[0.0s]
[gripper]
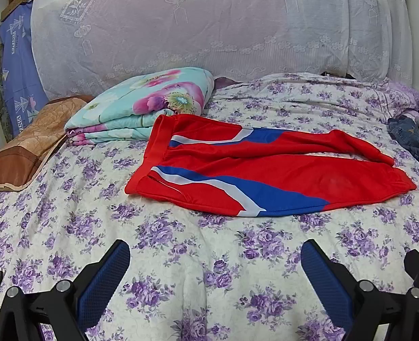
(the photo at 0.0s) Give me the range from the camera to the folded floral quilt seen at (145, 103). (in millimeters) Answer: 513
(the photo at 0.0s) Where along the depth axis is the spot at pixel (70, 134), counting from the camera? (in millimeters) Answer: 583
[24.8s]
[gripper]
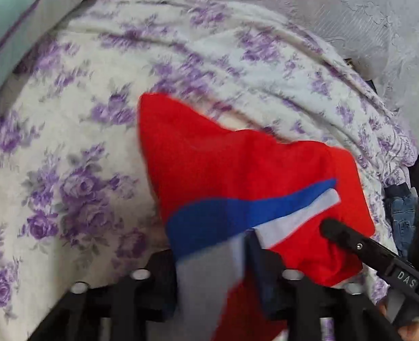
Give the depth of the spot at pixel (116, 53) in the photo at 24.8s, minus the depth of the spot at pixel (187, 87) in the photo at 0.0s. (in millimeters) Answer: -420
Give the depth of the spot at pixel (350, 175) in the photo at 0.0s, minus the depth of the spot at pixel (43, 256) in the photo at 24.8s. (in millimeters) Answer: 288
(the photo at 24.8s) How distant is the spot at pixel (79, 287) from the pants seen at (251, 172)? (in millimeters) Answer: 116
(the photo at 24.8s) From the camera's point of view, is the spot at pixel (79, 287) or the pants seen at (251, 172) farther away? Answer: pants seen at (251, 172)
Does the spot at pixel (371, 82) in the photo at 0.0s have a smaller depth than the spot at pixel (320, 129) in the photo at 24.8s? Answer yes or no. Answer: no
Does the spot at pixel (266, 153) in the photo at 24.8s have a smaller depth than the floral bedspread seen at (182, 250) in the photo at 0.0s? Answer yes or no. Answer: yes
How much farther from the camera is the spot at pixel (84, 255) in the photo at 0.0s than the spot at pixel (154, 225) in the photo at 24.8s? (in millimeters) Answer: 133
